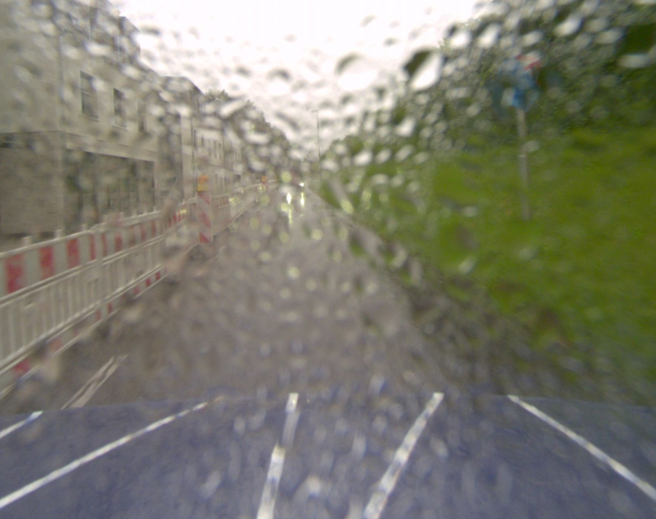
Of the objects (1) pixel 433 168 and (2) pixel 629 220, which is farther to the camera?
(1) pixel 433 168

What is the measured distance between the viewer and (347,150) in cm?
4626

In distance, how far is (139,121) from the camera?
17.8 metres

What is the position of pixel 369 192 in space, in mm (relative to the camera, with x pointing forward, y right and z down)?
(19265, 1801, -3089)

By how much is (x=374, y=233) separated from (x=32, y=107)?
33.0 feet

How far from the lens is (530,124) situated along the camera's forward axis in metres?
11.0

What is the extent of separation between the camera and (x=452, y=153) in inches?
644

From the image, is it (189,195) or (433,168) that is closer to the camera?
(433,168)

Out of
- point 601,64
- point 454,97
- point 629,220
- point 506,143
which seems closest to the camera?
point 629,220

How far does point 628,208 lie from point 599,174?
1.54 m

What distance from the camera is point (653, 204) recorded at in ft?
17.9

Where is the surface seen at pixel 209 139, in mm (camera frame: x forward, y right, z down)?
(31694, -9371, -9363)

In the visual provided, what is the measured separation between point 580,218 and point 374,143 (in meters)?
22.7

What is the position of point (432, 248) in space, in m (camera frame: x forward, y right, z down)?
(7.55, 1.74, -0.23)

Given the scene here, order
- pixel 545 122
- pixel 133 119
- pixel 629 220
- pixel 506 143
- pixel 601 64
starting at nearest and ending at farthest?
pixel 629 220
pixel 601 64
pixel 545 122
pixel 506 143
pixel 133 119

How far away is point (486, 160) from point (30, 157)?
12638 millimetres

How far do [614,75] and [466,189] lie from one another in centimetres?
374

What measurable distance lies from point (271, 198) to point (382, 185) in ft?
41.1

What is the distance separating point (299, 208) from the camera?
21.3 meters

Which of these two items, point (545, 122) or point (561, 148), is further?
point (545, 122)

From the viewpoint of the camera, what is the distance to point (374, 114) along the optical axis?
30197mm

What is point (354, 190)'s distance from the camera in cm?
2176

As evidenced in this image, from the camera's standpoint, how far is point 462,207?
31.8 ft
